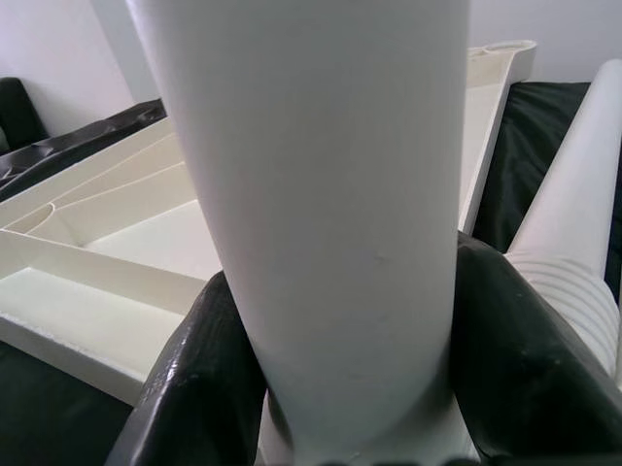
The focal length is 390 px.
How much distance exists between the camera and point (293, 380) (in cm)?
6.3

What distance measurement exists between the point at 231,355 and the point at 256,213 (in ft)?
0.075

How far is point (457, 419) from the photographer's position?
7.2cm

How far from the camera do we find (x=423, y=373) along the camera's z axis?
0.063m

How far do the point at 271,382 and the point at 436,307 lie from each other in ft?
0.100

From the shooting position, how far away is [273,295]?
0.056m

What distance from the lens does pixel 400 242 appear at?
5.4 cm

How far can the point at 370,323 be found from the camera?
0.184 ft

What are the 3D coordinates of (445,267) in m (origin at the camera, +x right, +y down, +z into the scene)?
(0.020, 0.006, 0.059)

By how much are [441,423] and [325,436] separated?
21 mm

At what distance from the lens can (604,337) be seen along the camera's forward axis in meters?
0.098

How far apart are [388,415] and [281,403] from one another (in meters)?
0.018

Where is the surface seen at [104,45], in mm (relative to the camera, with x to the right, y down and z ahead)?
(-451, -397, 841)

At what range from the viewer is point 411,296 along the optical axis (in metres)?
0.057

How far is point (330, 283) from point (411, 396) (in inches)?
1.03

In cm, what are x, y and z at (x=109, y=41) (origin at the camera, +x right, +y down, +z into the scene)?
(-43.2, -39.8, 82.6)

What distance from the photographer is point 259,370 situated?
0.218 feet
